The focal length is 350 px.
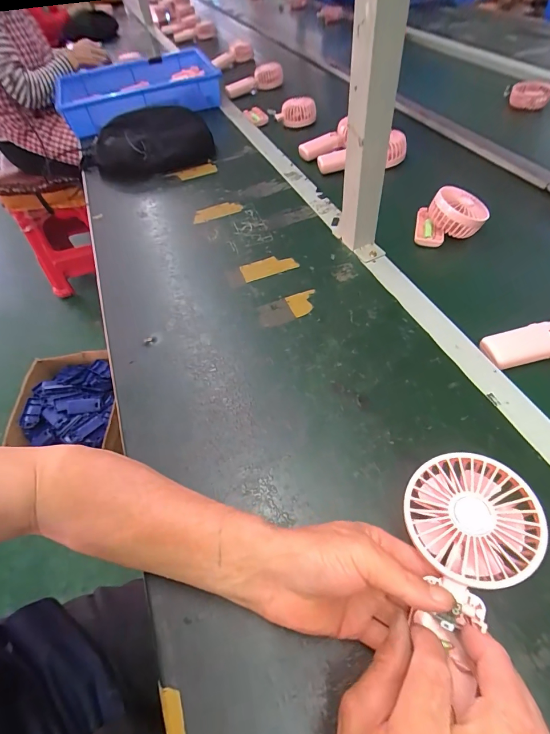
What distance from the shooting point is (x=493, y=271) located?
0.770m

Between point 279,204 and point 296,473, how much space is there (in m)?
0.526

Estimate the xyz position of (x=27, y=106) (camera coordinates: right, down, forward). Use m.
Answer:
(-0.794, -0.836, 1.135)

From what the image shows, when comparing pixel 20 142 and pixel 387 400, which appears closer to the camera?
pixel 387 400

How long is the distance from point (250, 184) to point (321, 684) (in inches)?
32.49

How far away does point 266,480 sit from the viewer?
36.4 centimetres

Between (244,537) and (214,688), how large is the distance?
0.122 m

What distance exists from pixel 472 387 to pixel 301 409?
7.89 inches

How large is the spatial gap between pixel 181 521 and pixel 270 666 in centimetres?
13.2

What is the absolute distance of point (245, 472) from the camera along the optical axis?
1.212 feet

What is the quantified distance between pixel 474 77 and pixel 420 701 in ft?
4.108

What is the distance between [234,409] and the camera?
415 mm

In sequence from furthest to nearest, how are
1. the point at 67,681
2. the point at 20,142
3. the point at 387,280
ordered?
1. the point at 20,142
2. the point at 387,280
3. the point at 67,681

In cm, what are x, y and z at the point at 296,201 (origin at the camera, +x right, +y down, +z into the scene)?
(4.2, -32.4, 69.1)

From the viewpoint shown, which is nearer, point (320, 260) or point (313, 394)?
point (313, 394)

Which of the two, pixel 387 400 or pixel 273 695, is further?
pixel 387 400

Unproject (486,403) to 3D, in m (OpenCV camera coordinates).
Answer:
(0.238, 0.041, 0.397)

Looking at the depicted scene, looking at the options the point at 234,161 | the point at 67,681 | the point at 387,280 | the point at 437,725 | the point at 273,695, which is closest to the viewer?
the point at 437,725

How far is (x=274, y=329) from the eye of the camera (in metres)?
0.483

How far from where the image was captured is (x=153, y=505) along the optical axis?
29.0cm

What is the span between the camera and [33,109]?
113.5 centimetres

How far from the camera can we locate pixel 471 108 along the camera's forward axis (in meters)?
0.968

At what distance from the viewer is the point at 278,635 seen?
0.287 meters
